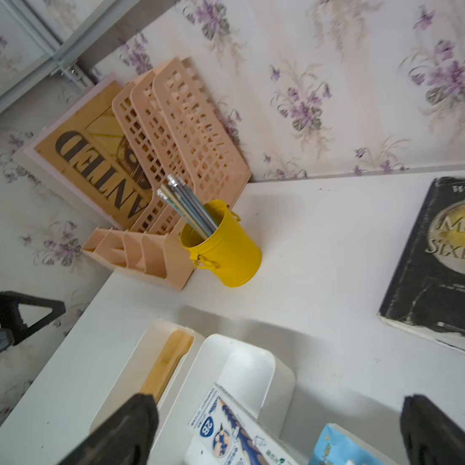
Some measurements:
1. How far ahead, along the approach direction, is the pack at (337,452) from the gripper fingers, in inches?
The pack at (337,452) is 3.4 inches ahead.
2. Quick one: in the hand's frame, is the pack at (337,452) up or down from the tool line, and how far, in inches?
Move 6.8 inches down.
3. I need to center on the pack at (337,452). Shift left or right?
Right, I think.
